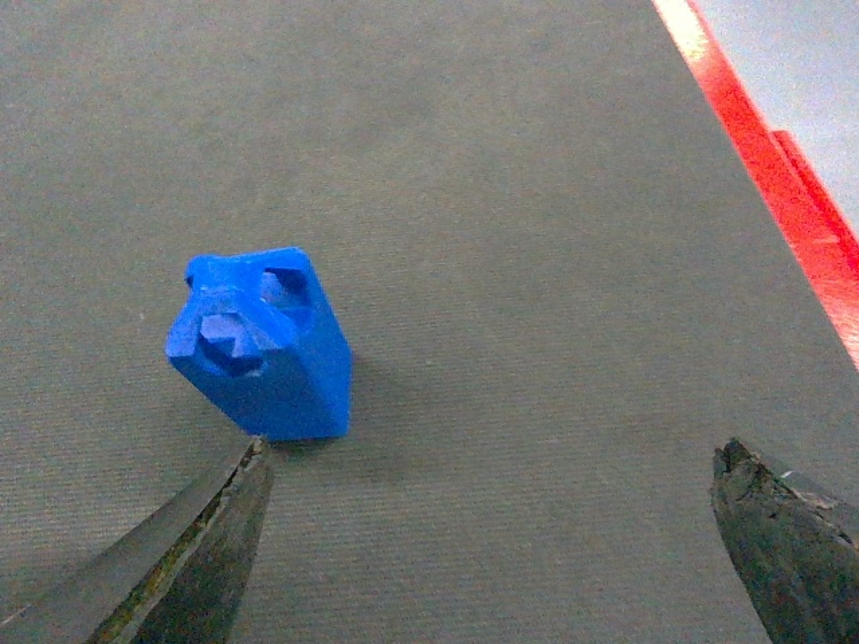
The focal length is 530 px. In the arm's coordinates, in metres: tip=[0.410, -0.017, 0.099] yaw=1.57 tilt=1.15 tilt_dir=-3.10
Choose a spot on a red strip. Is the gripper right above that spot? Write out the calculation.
Red strip: pixel (819, 235)
Going straight down, the gripper lands at: (487, 581)
Offset right in the picture ≈ 0.193 m
Offset up in the picture ≈ 0.179 m
Picture right, in the arm's axes = (cos(yaw), sin(yaw)) = (cos(1.57), sin(1.57)) = (0.001, 1.000)
Picture up, in the arm's axes = (-sin(yaw), cos(yaw)) = (-1.000, 0.001)
Move = offset right × picture right + offset up × picture up = 0.193 × (0.001, 1.000) + 0.179 × (-1.000, 0.001) = (-0.179, 0.193) m
Goal = tip + move = (0.410, -0.017) + (-0.179, 0.193) = (0.231, 0.176) m
Length of the move = √((-0.179)² + 0.193²) = 0.263 m
Lined up (within 0.02 m)? 0.263 ≥ 0.02, so no
